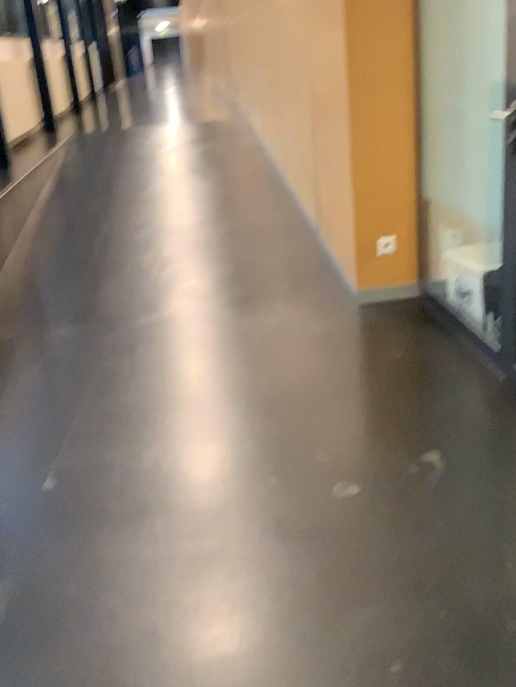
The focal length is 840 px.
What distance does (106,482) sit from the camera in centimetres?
284

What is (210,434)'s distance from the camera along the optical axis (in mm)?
3128

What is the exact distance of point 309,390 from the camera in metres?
3.44

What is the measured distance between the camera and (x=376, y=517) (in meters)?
2.47

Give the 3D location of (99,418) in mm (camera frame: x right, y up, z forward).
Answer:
(-631, -299, 3361)

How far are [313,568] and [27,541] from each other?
0.88 metres

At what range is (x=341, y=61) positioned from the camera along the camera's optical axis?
3.97 meters

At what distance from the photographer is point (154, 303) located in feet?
15.6

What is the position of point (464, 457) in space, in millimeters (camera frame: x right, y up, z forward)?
(687, -382, 2778)

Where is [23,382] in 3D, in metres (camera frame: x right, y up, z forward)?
(-1.05, -0.18, 3.81)

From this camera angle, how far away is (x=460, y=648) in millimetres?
1894

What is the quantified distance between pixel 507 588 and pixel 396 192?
99.3 inches

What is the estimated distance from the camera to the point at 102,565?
2.36 metres

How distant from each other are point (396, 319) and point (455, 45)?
4.31 ft

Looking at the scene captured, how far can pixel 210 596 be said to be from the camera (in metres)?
2.17

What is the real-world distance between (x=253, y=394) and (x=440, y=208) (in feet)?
5.02

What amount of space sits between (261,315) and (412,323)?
2.58ft
